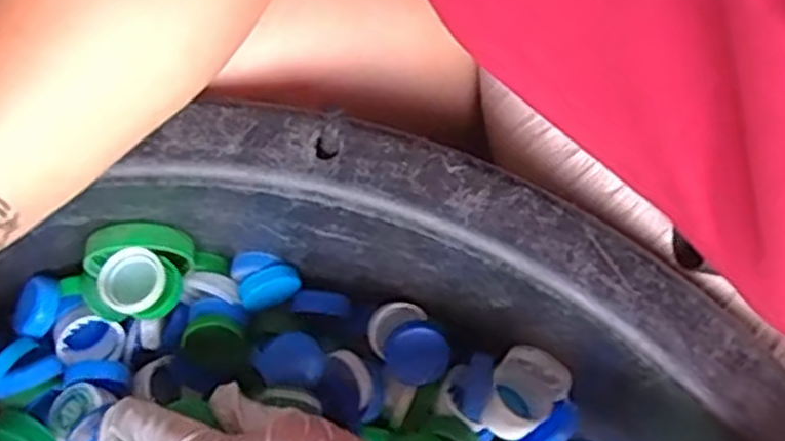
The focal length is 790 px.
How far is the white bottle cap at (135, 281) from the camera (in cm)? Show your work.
Edge pixels: (96, 281), (166, 281)
Actual size ≈ 3.4 cm
Size in pixels = 166 - 96 = 70 px
Distance from the camera = focal length · actual size / size in pixels = 790 · 3.4 / 70 = 38.4 cm
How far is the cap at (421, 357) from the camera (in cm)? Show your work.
Edge pixels: (383, 354), (451, 354)
Actual size ≈ 3.3 cm
Size in pixels = 451 - 383 = 68 px
Distance from the camera = focal length · actual size / size in pixels = 790 · 3.3 / 68 = 38.3 cm
